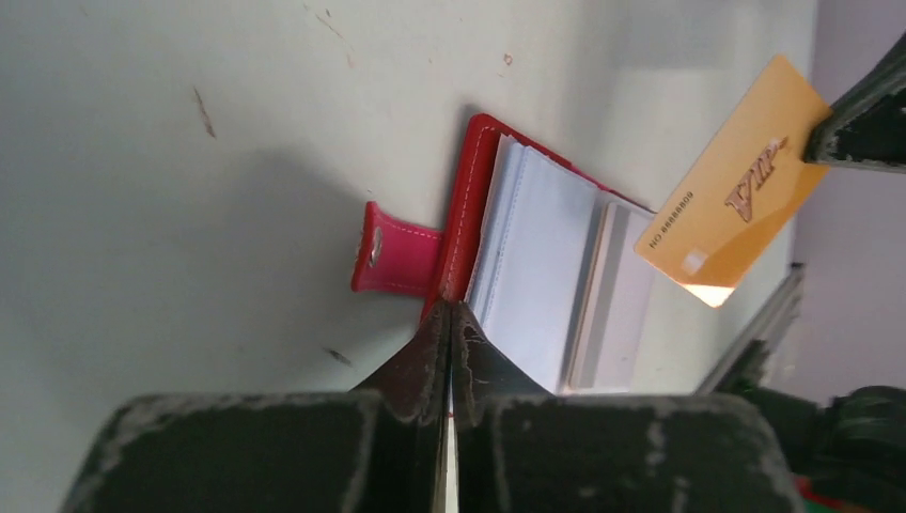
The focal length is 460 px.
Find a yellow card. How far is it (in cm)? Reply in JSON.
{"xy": [747, 186], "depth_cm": 17.5}
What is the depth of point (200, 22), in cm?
9.6
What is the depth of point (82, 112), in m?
0.085
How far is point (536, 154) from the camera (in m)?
0.172
